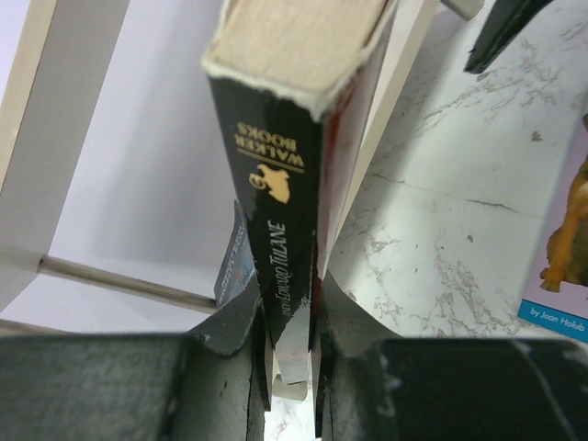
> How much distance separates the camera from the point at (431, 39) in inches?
16.6
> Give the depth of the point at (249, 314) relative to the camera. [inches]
3.4
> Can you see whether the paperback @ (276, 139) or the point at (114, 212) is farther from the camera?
point at (114, 212)
